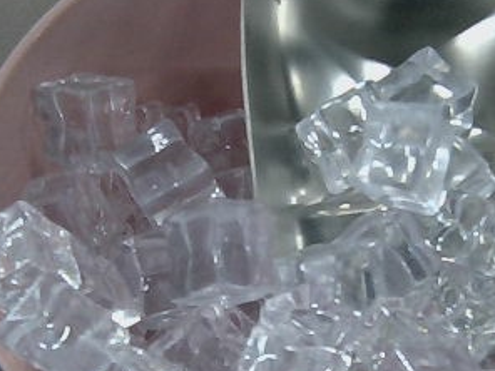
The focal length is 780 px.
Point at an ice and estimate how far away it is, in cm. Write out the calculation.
Location: (84, 109)
Edges: (84, 74), (84, 169)
Apparent span = 169 - 74 = 95 px
Physical span ≈ 2.9 cm
Distance from the camera = focal length * physical span / apparent span = 780 * 2.9 / 95 = 23.8 cm
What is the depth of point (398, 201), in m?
0.219
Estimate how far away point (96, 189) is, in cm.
22.4
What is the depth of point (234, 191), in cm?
23.7
